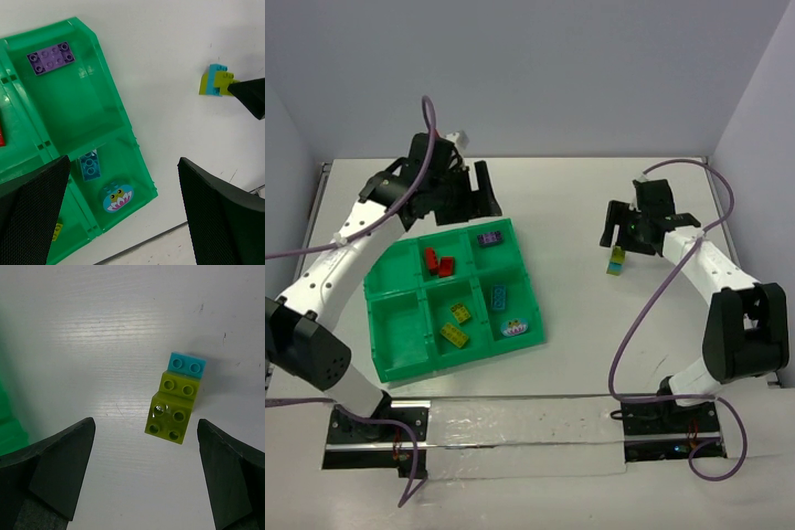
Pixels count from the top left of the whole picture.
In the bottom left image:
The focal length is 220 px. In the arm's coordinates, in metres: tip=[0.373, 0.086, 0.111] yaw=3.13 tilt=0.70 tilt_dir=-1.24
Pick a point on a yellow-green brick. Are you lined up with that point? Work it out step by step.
Yellow-green brick: pixel (173, 412)
Going straight down, the gripper lands at: (152, 415)
Offset right in the picture: about 0.016 m
Offset up in the picture: about 0.004 m
Picture right, in the arm's axes = (cos(yaw), sin(yaw)) = (cos(3.13), sin(3.13)) = (-1.000, 0.012)
Picture up, in the arm's axes = (-sin(yaw), cos(yaw)) = (-0.012, -1.000)
Move = offset right * picture right + offset up * picture up = 0.016 * (-1.000, 0.012) + 0.004 * (-0.012, -1.000) = (-0.016, -0.004) m
New position = tip + move = (0.373, 0.086) + (-0.016, -0.004) = (0.357, 0.082) m
Distance to move = sqrt((-0.016)^2 + (-0.004)^2) = 0.016 m
Lined up (within 0.02 m)? 0.016 < 0.02, so yes
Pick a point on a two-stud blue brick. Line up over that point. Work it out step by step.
Two-stud blue brick: pixel (188, 364)
Going straight down, the gripper lands at: (152, 415)
Offset right in the picture: about 0.022 m
Offset up in the picture: about 0.037 m
Picture right, in the arm's axes = (cos(yaw), sin(yaw)) = (cos(3.13), sin(3.13)) = (-1.000, 0.012)
Picture up, in the arm's axes = (-sin(yaw), cos(yaw)) = (-0.012, -1.000)
Move = offset right * picture right + offset up * picture up = 0.022 * (-1.000, 0.012) + 0.037 * (-0.012, -1.000) = (-0.022, -0.037) m
New position = tip + move = (0.373, 0.086) + (-0.022, -0.037) = (0.351, 0.049) m
Distance to move = sqrt((-0.022)^2 + (-0.037)^2) = 0.043 m
Lined up before moving (within 0.02 m)? 0.043 >= 0.02, so no
